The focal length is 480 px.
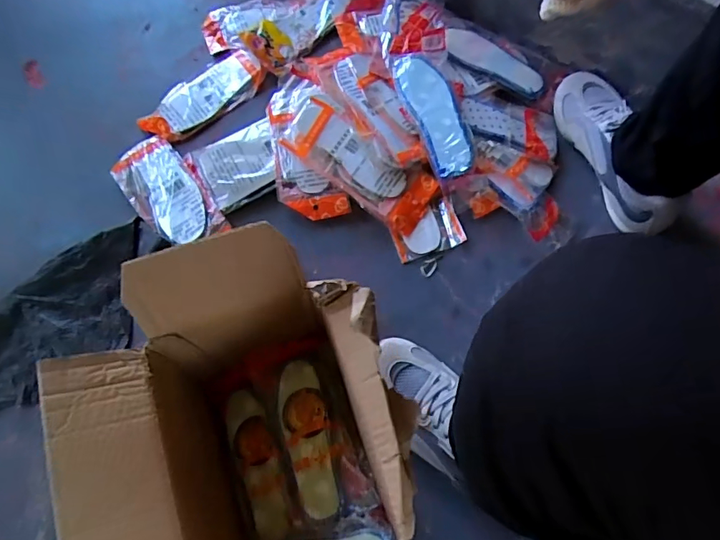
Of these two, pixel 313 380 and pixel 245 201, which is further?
pixel 245 201

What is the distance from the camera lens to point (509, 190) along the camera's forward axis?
2.109 feet

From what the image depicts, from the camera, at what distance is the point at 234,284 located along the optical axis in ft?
1.318

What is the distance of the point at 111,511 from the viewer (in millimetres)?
345

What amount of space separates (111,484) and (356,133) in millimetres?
480

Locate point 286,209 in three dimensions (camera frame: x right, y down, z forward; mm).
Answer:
(-99, -81, 647)

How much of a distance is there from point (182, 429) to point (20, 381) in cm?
23.6

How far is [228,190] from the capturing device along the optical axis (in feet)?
2.154

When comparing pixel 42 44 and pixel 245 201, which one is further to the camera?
pixel 42 44

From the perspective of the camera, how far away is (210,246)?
0.377 meters

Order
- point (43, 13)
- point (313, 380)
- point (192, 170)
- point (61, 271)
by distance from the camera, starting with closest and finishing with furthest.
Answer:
point (313, 380) < point (61, 271) < point (192, 170) < point (43, 13)

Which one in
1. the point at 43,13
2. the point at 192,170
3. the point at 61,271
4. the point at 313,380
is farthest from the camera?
the point at 43,13

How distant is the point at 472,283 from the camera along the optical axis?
0.625 m

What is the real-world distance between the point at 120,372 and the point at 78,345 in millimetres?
255

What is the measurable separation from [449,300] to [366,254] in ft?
0.403

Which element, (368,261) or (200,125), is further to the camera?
(200,125)

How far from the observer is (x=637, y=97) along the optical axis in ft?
2.257

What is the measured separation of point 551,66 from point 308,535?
2.273 ft

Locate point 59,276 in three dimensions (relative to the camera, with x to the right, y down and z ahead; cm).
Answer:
(-37.9, 0.8, 60.7)

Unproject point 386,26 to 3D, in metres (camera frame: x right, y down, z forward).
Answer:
(0.040, -0.363, 0.717)

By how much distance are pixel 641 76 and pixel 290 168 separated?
49.8 cm

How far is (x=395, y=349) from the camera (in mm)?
556

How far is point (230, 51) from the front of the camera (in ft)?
2.443
